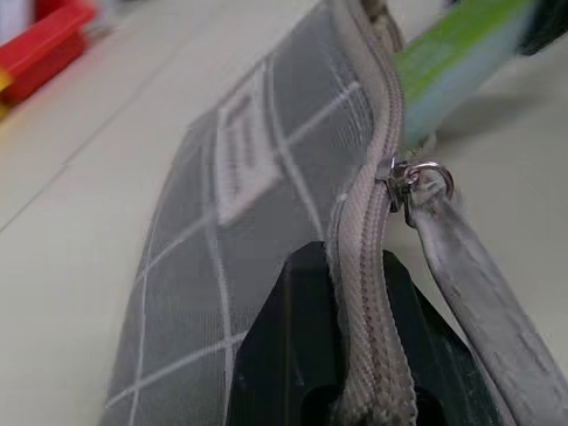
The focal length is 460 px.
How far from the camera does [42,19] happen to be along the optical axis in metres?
0.453

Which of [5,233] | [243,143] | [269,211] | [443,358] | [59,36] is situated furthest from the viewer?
[59,36]

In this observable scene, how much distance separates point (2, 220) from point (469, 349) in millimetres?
282

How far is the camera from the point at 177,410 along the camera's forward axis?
4.59 inches

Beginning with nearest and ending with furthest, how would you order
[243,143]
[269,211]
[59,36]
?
1. [269,211]
2. [243,143]
3. [59,36]

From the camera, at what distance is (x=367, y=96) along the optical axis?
0.375ft

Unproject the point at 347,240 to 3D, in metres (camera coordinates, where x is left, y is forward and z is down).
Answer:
(-0.010, 0.076, 0.005)

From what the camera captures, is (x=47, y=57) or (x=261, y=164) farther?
(x=47, y=57)

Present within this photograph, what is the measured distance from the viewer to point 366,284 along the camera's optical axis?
6.9 cm

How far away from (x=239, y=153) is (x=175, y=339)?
69 millimetres

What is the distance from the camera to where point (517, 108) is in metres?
0.167

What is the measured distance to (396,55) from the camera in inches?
5.37

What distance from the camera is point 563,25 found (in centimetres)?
13.2

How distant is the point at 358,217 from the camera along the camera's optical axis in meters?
0.079

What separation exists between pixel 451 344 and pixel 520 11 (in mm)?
111

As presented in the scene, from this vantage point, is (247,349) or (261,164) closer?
(247,349)

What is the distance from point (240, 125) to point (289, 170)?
56 mm

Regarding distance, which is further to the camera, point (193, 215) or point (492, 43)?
point (193, 215)

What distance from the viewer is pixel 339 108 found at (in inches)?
4.90

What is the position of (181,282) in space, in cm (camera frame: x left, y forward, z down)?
(3.3, 14.8, 2.2)

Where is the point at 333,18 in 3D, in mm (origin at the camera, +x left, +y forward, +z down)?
(-15, 143, -60)

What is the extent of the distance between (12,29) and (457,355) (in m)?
0.480
